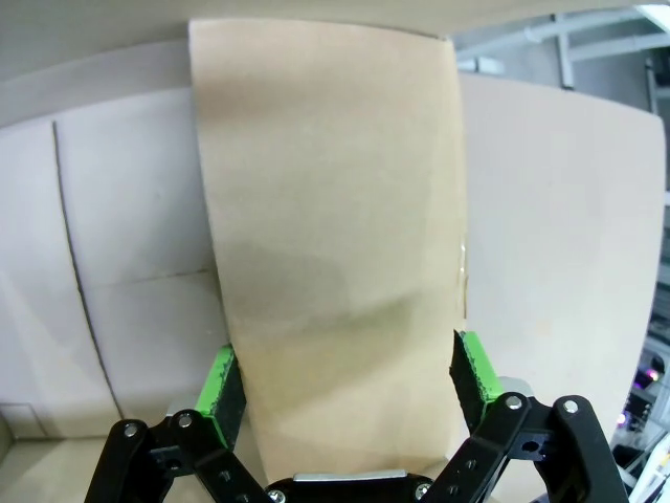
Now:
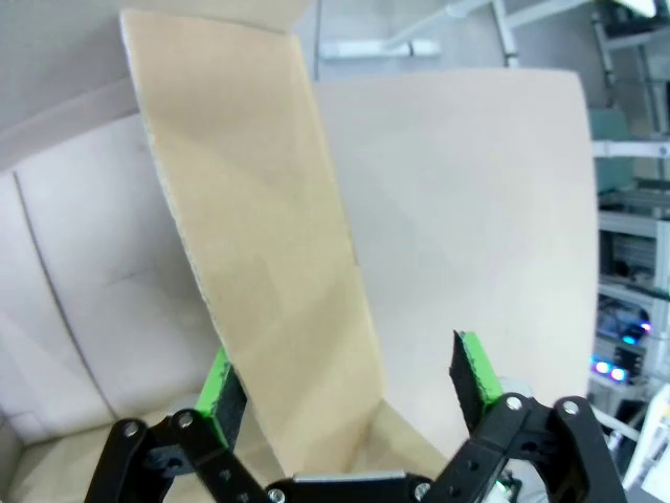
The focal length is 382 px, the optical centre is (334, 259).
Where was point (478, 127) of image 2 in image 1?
[587, 156]
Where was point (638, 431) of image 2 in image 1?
[635, 477]
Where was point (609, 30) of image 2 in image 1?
[659, 79]
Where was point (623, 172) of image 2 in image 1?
hidden
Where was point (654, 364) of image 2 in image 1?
[662, 413]
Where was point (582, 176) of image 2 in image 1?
[654, 220]
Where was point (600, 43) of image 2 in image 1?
[650, 90]
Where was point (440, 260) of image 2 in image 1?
[538, 281]
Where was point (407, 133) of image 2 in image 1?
[533, 149]
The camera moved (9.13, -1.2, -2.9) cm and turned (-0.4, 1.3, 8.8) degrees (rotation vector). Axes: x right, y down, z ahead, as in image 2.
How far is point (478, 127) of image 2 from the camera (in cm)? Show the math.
Match in image 1: (587, 156)
Lens distortion: too large to triangulate
Depth ~ 37.4 cm
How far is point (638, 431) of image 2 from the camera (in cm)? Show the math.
Match in image 1: (635, 477)
Lens distortion: too large to triangulate
Depth ~ 111.2 cm
